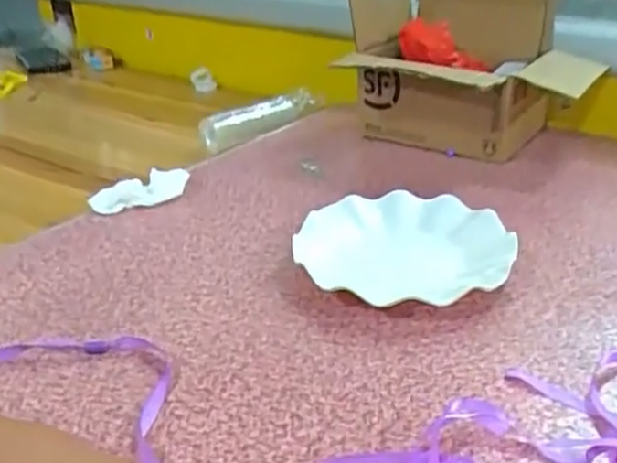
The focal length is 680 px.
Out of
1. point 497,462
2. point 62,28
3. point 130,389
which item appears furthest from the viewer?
point 62,28

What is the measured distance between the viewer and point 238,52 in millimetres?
1194

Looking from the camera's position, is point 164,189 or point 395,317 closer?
point 395,317

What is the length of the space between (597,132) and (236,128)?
46.9 centimetres

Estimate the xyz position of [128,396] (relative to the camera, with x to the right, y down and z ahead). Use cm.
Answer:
(-11.6, 10.7, 45.1)

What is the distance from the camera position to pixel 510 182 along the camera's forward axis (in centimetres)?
71.7

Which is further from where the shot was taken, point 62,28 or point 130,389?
point 62,28

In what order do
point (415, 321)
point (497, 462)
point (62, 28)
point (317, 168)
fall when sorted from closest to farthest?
point (497, 462)
point (415, 321)
point (317, 168)
point (62, 28)

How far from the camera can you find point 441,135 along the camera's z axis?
0.782 meters

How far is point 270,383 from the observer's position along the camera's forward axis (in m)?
0.453

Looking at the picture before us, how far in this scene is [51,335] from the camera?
51.2 cm

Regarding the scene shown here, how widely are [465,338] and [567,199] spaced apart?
263 millimetres

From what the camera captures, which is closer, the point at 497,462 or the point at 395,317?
the point at 497,462

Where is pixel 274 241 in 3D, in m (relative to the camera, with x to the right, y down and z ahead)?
(-0.030, 0.009, 0.629)

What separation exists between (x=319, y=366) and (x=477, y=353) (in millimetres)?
112

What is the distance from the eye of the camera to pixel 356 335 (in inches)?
19.45

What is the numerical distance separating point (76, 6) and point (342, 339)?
1.157m

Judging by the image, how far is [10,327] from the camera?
0.529 m

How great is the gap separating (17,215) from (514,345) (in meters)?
0.562

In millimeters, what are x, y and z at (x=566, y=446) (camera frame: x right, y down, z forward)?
(151, 126, 381)

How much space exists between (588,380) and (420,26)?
0.476 meters

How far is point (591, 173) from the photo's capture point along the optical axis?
723 mm

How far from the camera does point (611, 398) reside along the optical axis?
41.6 cm
